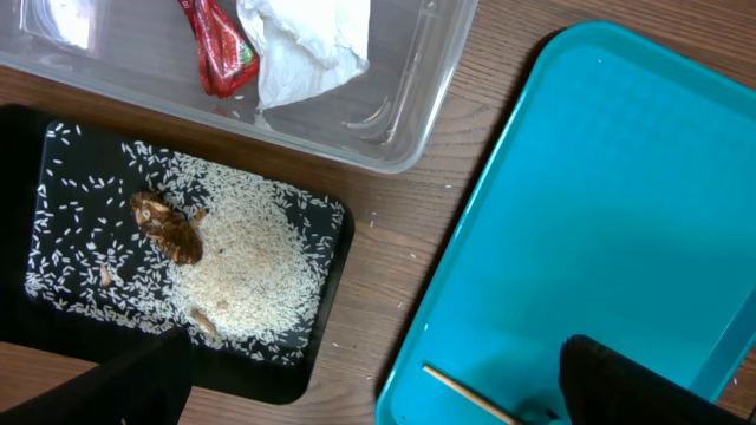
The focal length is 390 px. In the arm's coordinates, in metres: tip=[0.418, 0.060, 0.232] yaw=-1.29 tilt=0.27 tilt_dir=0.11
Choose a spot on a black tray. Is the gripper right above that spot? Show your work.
Black tray: at (338, 224)
Where the gripper would land: (364, 200)
Error right in the image ≈ -0.022 m
Error up in the image ≈ -0.021 m
Image right, in the arm's axes = (cos(yaw), sin(yaw)) = (cos(-1.29), sin(-1.29)) = (0.277, -0.961)
Image up, in the arm's axes = (-sin(yaw), cos(yaw)) = (0.961, 0.277)
Move = error right × image right + error up × image up = -0.022 × (0.277, -0.961) + (-0.021) × (0.961, 0.277) = (-0.026, 0.015) m
New position = tip + move = (0.418, 0.060) + (-0.026, 0.015) = (0.392, 0.075) m
Length of the move = √((-0.026)² + 0.015²) = 0.030 m
Lined up (within 0.02 m)? 0.030 ≥ 0.02, so no
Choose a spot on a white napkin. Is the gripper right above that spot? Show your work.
White napkin: at (307, 43)
Where the gripper would land: (364, 200)
Error right in the image ≈ -0.041 m
Error up in the image ≈ 0.117 m
Image right, in the arm's axes = (cos(yaw), sin(yaw)) = (cos(-1.29), sin(-1.29)) = (0.277, -0.961)
Image up, in the arm's axes = (-sin(yaw), cos(yaw)) = (0.961, 0.277)
Move = error right × image right + error up × image up = -0.041 × (0.277, -0.961) + 0.117 × (0.961, 0.277) = (0.101, 0.072) m
New position = tip + move = (0.418, 0.060) + (0.101, 0.072) = (0.519, 0.132) m
Length of the move = √(0.101² + 0.072²) = 0.124 m
Lined up (within 0.02 m)? 0.124 ≥ 0.02, so no
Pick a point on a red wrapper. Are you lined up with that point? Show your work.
Red wrapper: at (217, 47)
Where the gripper would land: (364, 200)
Error right in the image ≈ -0.105 m
Error up in the image ≈ 0.115 m
Image right, in the arm's axes = (cos(yaw), sin(yaw)) = (cos(-1.29), sin(-1.29)) = (0.277, -0.961)
Image up, in the arm's axes = (-sin(yaw), cos(yaw)) = (0.961, 0.277)
Move = error right × image right + error up × image up = -0.105 × (0.277, -0.961) + 0.115 × (0.961, 0.277) = (0.081, 0.133) m
New position = tip + move = (0.418, 0.060) + (0.081, 0.133) = (0.499, 0.193) m
Length of the move = √(0.081² + 0.133²) = 0.156 m
Lined up (within 0.02 m)? 0.156 ≥ 0.02, so no
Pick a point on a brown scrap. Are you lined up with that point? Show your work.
Brown scrap: at (164, 227)
Where the gripper would land: (364, 200)
Error right in the image ≈ -0.160 m
Error up in the image ≈ -0.020 m
Image right, in the arm's axes = (cos(yaw), sin(yaw)) = (cos(-1.29), sin(-1.29)) = (0.277, -0.961)
Image up, in the arm's axes = (-sin(yaw), cos(yaw)) = (0.961, 0.277)
Move = error right × image right + error up × image up = -0.160 × (0.277, -0.961) + (-0.020) × (0.961, 0.277) = (-0.064, 0.148) m
New position = tip + move = (0.418, 0.060) + (-0.064, 0.148) = (0.354, 0.208) m
Length of the move = √((-0.064)² + 0.148²) = 0.161 m
Lined up (within 0.02 m)? 0.161 ≥ 0.02, so no
